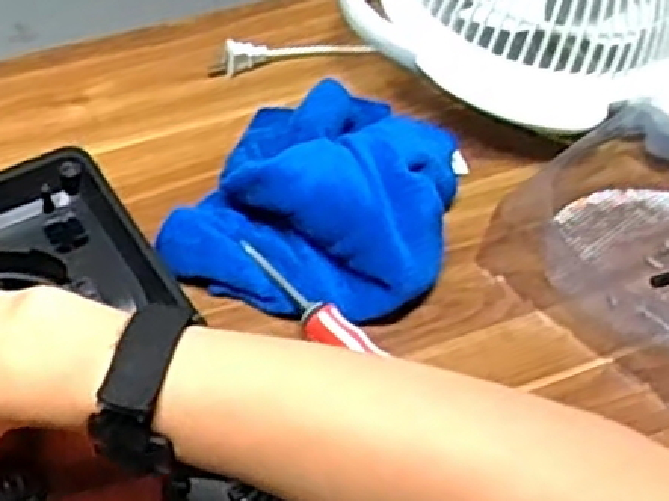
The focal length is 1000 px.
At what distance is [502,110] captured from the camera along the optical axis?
0.73m

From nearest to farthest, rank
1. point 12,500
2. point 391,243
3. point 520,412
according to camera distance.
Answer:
point 520,412
point 12,500
point 391,243

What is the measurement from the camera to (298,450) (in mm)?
356

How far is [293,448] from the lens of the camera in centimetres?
35.6

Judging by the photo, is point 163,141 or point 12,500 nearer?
point 12,500

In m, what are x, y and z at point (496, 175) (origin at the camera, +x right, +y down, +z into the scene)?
(0.116, -0.053, 0.755)

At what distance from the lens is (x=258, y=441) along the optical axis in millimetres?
359

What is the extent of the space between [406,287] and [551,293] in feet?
0.34

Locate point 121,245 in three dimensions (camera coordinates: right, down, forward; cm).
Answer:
(-13.7, -0.3, 62.4)

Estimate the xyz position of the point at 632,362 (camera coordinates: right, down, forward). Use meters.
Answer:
(0.178, 0.070, 0.627)

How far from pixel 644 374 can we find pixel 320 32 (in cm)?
38.6

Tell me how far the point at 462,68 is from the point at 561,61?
0.225 ft

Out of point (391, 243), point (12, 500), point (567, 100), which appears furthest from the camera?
point (567, 100)

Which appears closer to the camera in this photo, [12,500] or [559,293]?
[12,500]

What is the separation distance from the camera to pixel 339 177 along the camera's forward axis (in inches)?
24.41

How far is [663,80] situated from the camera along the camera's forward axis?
0.77 m

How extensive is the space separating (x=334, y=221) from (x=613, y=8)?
0.28 m

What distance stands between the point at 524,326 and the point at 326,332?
5.36 inches

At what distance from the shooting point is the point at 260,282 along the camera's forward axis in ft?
2.04

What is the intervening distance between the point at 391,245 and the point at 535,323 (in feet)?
0.36

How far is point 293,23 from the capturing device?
859 mm

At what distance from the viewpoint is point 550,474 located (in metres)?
0.33

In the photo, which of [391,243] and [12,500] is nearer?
[12,500]
